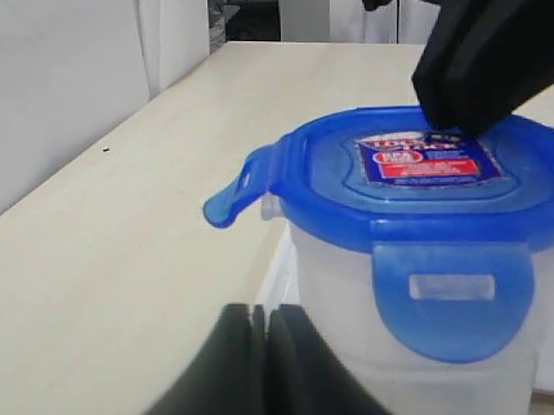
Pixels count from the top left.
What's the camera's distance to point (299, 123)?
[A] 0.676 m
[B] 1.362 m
A
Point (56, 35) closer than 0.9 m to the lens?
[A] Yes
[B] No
A
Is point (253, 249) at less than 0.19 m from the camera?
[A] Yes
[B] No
B
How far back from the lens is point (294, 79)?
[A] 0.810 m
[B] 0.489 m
A
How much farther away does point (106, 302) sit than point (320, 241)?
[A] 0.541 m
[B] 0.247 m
B
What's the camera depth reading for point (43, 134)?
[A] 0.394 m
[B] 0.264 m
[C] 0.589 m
C
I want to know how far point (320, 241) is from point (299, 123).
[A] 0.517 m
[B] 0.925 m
A
